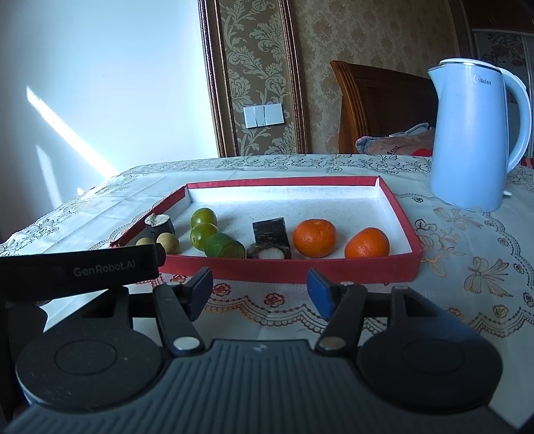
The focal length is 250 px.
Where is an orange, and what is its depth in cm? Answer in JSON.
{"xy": [314, 237], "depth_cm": 23.2}
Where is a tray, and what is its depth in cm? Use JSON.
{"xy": [354, 204], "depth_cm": 33.7}
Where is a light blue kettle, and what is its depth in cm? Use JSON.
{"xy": [457, 163], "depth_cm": 28.5}
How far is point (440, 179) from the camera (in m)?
0.32
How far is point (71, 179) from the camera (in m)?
0.84
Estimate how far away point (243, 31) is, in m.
0.83
